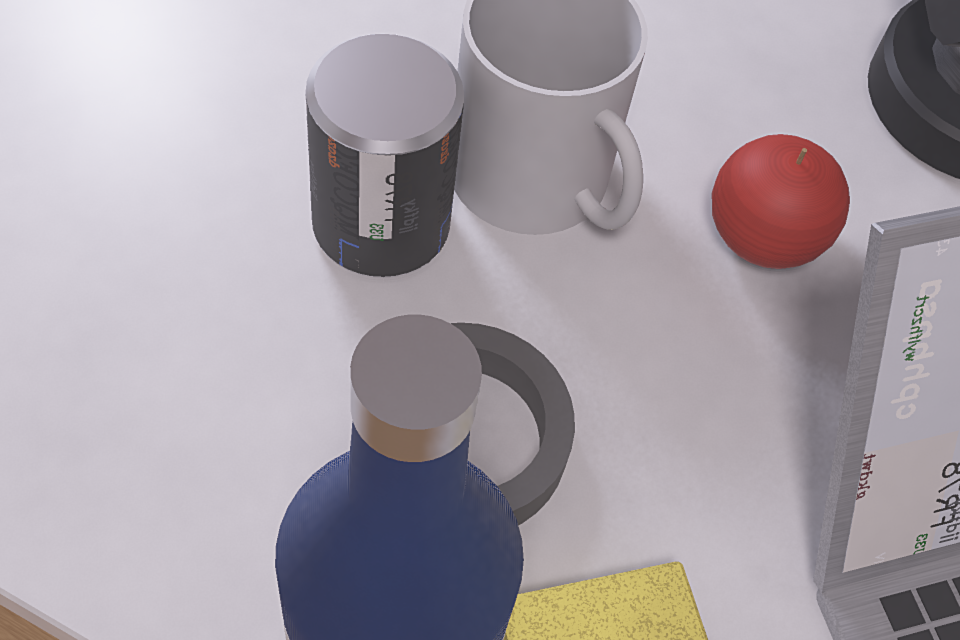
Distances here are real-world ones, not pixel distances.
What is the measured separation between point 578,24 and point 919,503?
29.6 centimetres

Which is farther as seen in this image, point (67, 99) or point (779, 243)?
point (67, 99)

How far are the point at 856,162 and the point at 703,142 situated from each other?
3.55 inches

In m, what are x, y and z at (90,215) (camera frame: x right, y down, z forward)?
(-0.206, -0.055, 0.660)

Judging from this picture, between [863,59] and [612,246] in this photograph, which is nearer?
[612,246]

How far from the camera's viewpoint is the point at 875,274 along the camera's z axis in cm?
47.4

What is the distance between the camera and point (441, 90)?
0.581m

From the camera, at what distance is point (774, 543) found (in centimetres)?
59.5

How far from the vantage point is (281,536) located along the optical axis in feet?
1.236

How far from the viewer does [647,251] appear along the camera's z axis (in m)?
0.678

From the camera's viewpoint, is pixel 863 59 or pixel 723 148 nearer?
pixel 723 148

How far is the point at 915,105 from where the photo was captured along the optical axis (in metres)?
0.708

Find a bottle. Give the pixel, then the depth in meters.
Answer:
[402,505], 0.312 meters

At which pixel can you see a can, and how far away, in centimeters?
[383, 152], 56.3 centimeters

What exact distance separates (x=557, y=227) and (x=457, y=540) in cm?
35.8

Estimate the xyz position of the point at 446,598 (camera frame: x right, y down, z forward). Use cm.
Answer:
(-0.9, 7.8, 34.7)

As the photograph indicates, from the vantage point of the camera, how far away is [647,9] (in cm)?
77.5

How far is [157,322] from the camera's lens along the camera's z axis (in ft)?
2.064

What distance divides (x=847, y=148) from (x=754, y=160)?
11.8 cm
